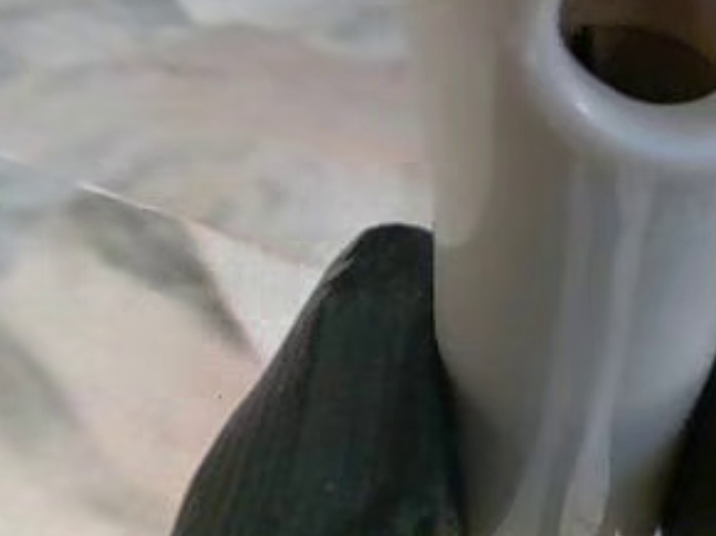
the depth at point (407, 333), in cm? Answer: 7.6 centimetres
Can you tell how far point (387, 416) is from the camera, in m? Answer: 0.069 metres
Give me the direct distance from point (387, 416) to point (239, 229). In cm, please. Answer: 95.7 centimetres
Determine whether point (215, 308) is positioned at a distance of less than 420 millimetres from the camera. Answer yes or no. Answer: No
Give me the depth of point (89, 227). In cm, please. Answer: 98.6 centimetres
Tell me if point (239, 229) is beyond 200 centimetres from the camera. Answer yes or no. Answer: No
